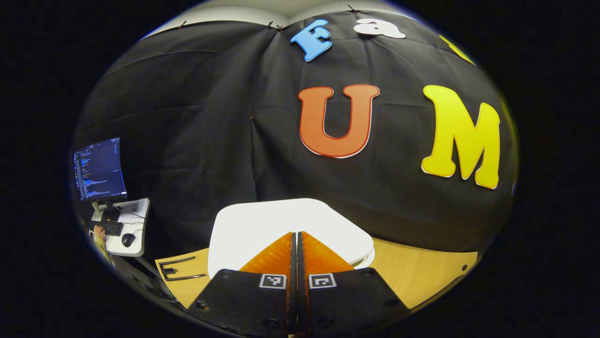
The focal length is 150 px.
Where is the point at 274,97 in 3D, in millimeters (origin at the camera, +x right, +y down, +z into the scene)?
(-124, -413, 642)

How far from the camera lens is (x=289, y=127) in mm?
623

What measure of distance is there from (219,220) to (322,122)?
18.78 inches

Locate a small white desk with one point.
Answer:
(134, 228)

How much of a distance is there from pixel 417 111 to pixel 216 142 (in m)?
0.837

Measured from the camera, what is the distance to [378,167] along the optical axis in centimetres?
42.9

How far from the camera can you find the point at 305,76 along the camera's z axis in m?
0.513

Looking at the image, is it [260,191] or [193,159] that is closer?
[193,159]

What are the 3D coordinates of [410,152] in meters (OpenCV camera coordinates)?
(0.323, -0.067, 0.349)

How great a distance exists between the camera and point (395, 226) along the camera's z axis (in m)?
0.419

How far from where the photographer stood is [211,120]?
0.607 meters

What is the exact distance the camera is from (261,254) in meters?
0.102

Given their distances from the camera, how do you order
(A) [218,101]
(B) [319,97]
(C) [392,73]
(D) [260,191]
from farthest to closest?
(D) [260,191] > (A) [218,101] > (B) [319,97] > (C) [392,73]

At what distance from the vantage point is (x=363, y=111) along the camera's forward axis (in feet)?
1.365

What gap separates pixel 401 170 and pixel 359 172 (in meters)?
0.144

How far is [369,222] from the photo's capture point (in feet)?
1.595

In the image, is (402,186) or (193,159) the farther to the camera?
(193,159)

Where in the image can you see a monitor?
[99, 169]
